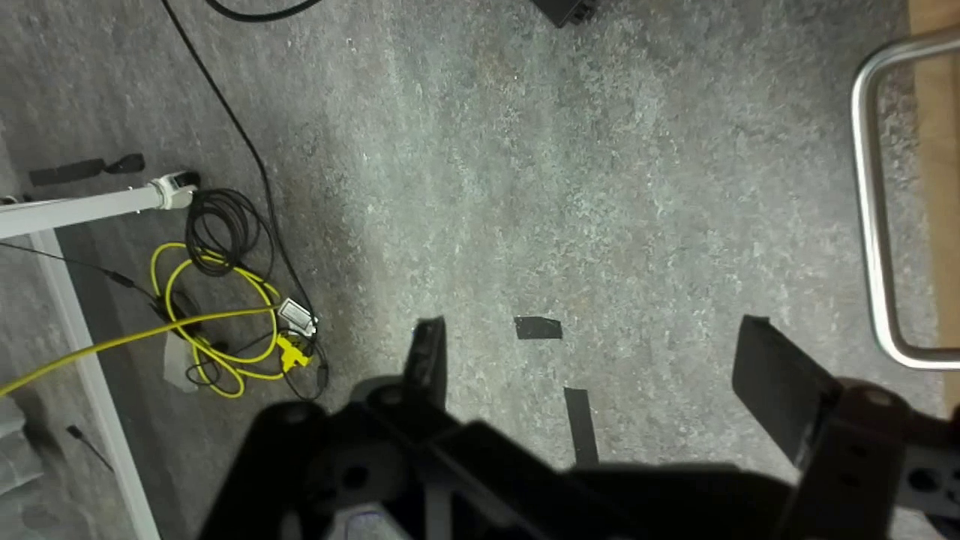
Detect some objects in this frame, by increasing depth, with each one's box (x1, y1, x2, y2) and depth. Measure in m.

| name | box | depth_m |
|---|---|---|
| metal tube frame | [0, 184, 164, 238] | 1.142 |
| black tape strip | [514, 316, 562, 340] | 1.149 |
| black tape strip | [564, 387, 599, 466] | 1.152 |
| black coiled cable | [184, 188, 275, 280] | 1.464 |
| black tape strip | [28, 159, 106, 186] | 1.628 |

